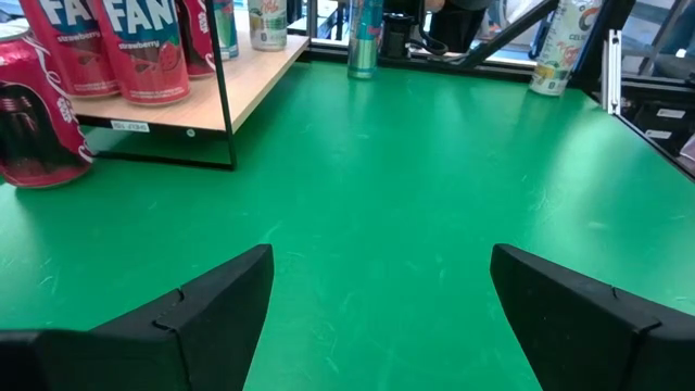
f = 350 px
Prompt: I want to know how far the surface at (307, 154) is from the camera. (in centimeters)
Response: around 40.2 centimeters

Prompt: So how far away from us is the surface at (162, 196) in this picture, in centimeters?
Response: around 31.9 centimeters

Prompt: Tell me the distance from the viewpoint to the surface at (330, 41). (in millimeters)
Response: around 746 millimeters

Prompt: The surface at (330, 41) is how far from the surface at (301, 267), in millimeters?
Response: around 616 millimeters

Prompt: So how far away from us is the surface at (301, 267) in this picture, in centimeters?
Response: around 26.6 centimeters

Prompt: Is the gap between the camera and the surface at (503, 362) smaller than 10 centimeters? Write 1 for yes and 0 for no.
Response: 0

